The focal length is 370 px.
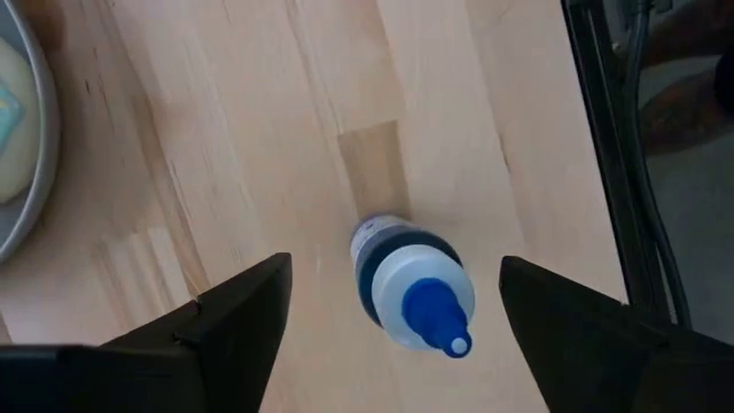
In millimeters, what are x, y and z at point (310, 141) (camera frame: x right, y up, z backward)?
(-30, 34, -186)

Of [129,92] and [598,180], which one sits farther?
[598,180]

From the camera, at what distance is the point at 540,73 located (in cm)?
19.3

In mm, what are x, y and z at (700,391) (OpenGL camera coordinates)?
(47, -26, -52)

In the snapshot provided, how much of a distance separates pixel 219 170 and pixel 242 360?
13.0cm

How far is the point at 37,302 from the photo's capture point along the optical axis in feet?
0.589

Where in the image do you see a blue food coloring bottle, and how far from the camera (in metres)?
(410,291), 0.096 metres

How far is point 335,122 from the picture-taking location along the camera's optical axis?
186 mm

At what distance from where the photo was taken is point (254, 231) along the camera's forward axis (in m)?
0.186

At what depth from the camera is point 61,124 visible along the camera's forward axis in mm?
174

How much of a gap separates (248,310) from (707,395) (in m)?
0.075

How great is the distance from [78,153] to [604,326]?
0.219 m

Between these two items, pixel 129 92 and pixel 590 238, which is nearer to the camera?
pixel 129 92

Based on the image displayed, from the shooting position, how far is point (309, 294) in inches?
7.51

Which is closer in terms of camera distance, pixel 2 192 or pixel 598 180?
pixel 2 192

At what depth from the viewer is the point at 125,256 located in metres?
0.182

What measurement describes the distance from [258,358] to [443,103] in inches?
5.98

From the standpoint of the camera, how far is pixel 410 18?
18.5cm
